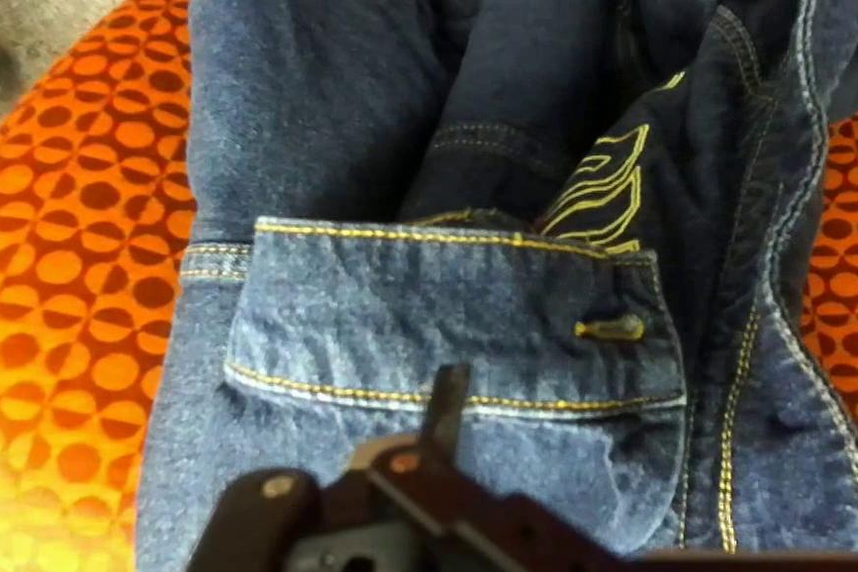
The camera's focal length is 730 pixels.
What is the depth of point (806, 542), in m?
0.20
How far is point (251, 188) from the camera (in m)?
0.24
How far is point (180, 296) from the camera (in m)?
0.23
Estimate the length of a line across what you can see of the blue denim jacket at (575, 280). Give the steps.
True span ≈ 18.8 cm
Endpoints: (182, 285), (804, 278)
Span in pixels = √((804 − 182)² + (285 − 278)²) = 622 px
